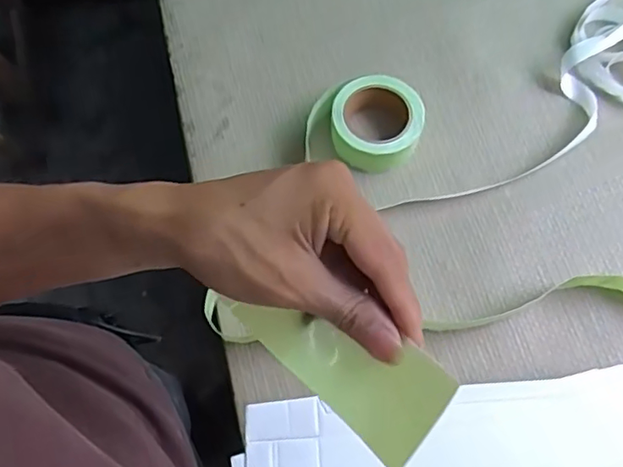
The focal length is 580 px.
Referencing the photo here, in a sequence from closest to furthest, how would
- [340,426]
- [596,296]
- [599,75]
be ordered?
1. [340,426]
2. [596,296]
3. [599,75]

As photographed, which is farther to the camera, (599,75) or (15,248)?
(599,75)

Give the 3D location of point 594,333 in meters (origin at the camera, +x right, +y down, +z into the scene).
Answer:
(0.323, 0.114, 0.659)

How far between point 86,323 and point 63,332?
4.4cm

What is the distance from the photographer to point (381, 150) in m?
0.681

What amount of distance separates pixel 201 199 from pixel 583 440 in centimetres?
38.2

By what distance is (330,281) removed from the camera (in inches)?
10.20

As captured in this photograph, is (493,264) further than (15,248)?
Yes

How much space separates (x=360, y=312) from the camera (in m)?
0.260

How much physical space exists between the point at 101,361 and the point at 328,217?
0.271 metres

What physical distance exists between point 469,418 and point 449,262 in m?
0.243

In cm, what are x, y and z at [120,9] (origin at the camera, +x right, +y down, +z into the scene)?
(-52.4, -61.5, 158.4)

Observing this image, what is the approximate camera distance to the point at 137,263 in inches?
11.49

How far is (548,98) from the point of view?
75.4cm

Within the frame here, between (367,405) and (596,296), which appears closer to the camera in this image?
(367,405)

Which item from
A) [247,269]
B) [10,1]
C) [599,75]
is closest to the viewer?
[247,269]

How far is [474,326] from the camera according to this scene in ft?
2.157

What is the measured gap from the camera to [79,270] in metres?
0.305

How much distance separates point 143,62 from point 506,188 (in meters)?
1.163

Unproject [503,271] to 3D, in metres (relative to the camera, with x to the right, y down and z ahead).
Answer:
(0.228, 0.045, 0.686)

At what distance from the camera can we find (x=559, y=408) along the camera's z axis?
481mm

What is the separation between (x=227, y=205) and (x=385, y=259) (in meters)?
0.073

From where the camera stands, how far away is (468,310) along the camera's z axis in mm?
668
